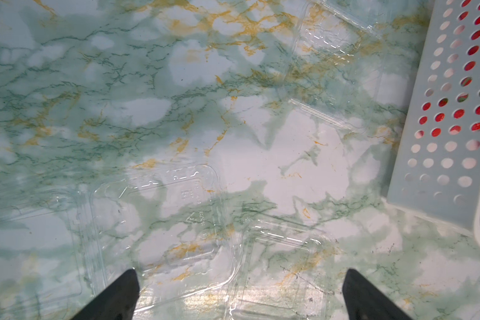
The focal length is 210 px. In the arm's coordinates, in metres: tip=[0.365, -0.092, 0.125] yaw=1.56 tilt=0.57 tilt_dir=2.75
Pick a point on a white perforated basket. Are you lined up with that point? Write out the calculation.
White perforated basket: pixel (439, 185)
Spot straight below the gripper: (209, 223)
Error right in the image: about 0.205 m
Error up in the image: about 0.034 m
Image right, in the arm's axes = (cos(yaw), sin(yaw)) = (cos(1.56), sin(1.56)) = (0.011, 1.000)
Image up, in the arm's axes = (-sin(yaw), cos(yaw)) = (-1.000, 0.011)
Move = error right * image right + error up * image up = 0.205 * (0.011, 1.000) + 0.034 * (-1.000, 0.011) = (-0.032, 0.205) m
New position = tip + move = (0.365, -0.092) + (-0.032, 0.205) = (0.333, 0.113) m
Distance to move = sqrt((-0.032)^2 + 0.205^2) = 0.207 m
Lined up (within 0.02 m)? 0.207 >= 0.02, so no
